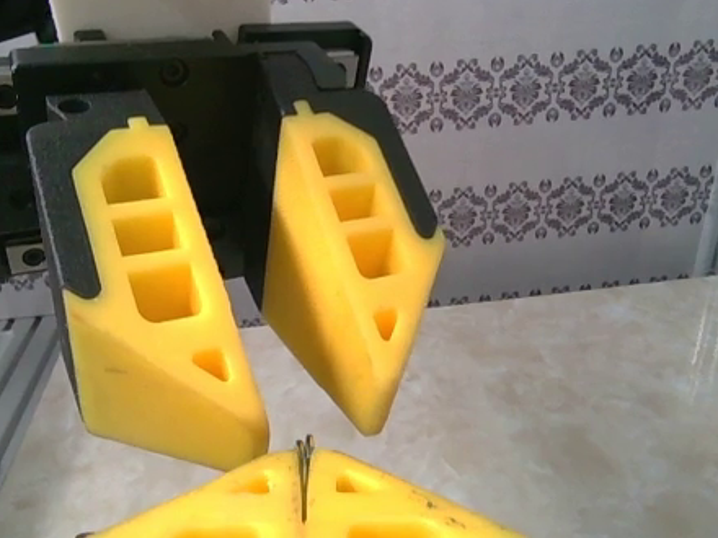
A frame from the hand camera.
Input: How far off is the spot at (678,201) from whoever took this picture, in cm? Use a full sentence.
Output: The depth of the spot at (678,201) is 73.8 cm.
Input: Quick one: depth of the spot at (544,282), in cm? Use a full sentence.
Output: From the lens, the spot at (544,282) is about 76.0 cm away.
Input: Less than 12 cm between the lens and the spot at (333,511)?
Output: Yes
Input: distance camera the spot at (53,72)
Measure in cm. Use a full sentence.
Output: From the viewpoint of this photo, the spot at (53,72) is 12.5 cm away.
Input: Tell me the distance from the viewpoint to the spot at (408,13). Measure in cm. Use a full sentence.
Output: Seen from the camera, the spot at (408,13) lies at a depth of 59.8 cm.
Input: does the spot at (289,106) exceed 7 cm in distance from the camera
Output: Yes
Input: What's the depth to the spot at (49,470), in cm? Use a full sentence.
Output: The distance between the lens and the spot at (49,470) is 48.1 cm.
